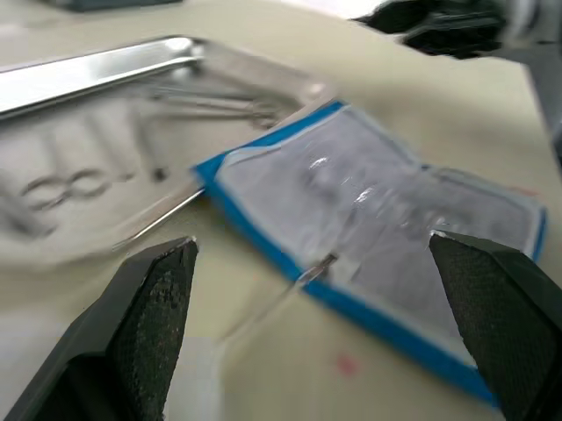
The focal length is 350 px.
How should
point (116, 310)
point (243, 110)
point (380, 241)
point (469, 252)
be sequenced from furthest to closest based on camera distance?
point (243, 110)
point (380, 241)
point (469, 252)
point (116, 310)

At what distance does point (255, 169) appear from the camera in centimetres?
20.5

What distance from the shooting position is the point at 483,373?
0.245ft

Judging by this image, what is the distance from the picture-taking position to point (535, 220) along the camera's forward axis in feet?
0.73

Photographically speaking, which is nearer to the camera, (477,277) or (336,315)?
(477,277)

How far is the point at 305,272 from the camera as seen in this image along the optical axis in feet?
0.53

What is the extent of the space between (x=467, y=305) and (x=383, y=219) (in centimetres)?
12.1

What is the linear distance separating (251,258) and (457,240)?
10.2cm

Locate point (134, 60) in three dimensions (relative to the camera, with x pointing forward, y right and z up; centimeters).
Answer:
(33.1, -14.2, 14.4)

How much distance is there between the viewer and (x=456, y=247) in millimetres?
88

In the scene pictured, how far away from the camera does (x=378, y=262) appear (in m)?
0.17

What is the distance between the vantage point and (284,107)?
0.32 metres

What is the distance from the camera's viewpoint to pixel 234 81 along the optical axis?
0.36 metres

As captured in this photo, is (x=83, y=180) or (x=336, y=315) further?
(x=83, y=180)

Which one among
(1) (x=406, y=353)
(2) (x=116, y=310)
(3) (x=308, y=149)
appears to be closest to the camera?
(2) (x=116, y=310)

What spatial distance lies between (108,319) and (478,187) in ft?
0.85

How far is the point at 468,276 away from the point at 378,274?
0.09m

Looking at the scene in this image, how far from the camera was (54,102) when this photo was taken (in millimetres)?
269

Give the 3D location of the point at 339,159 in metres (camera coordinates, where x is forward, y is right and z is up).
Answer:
(0.242, 0.040, 0.035)

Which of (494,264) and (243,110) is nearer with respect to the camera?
(494,264)

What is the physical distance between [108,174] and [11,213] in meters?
0.05

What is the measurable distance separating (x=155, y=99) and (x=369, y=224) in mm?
221

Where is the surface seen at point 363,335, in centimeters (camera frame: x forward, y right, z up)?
(14.6, 3.5, -5.4)
